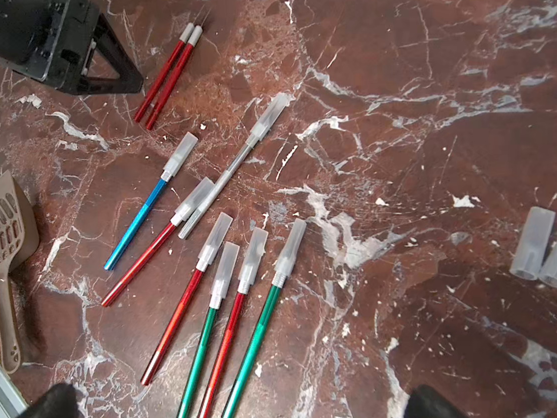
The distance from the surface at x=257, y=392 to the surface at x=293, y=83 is 9 inches.
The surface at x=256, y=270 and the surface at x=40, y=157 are 12 inches apart.
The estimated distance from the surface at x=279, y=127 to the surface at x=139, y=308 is 7 inches.
